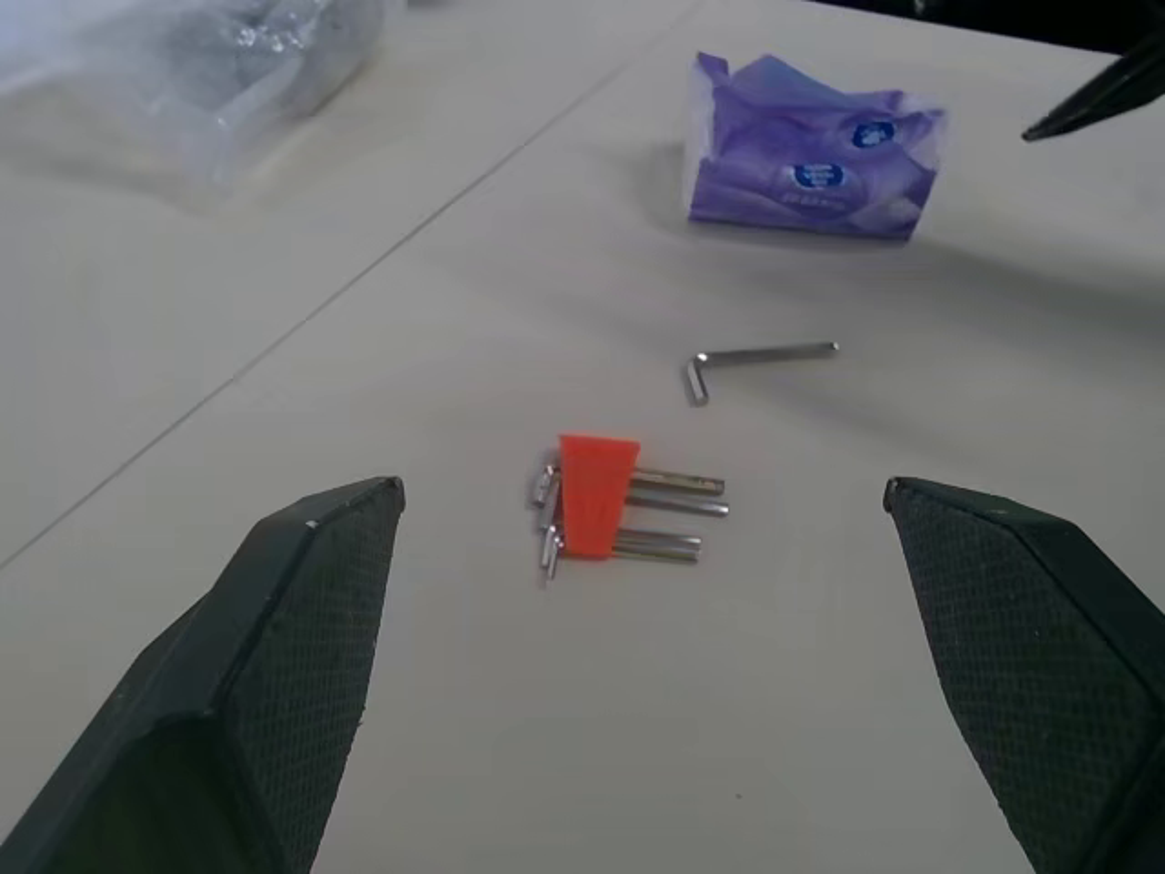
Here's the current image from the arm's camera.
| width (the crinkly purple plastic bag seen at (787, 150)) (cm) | 8 |
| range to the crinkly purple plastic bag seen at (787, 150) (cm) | 36 |
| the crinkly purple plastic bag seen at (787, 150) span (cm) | 13 |
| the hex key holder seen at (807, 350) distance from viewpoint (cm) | 31 |
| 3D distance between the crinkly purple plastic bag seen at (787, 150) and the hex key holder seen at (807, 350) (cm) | 12 |
